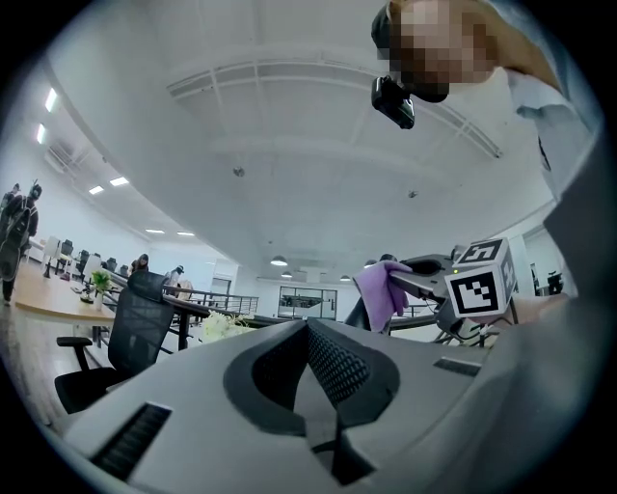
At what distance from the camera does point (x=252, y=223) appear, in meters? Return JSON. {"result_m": 4.60}
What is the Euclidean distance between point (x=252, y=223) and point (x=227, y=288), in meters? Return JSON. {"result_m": 2.79}
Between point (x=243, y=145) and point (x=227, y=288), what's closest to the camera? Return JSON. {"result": "point (x=243, y=145)"}
